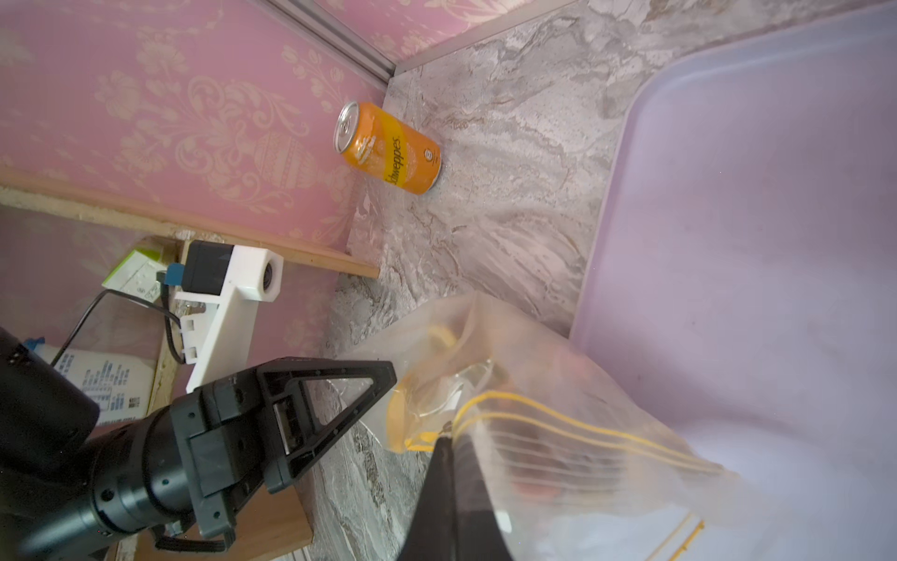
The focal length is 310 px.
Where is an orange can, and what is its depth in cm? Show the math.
Position in the image: (381, 147)
Edges: (371, 174), (402, 123)
Span in the image = √((402 − 371)² + (174 − 123)²) = 60 px
True span ≈ 6.2 cm
Distance from the camera = focal length × true span / span in the image = 310 × 6.2 / 60 = 32.0 cm
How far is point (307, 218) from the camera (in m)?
0.563
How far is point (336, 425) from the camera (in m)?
0.198
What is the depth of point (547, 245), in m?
0.268
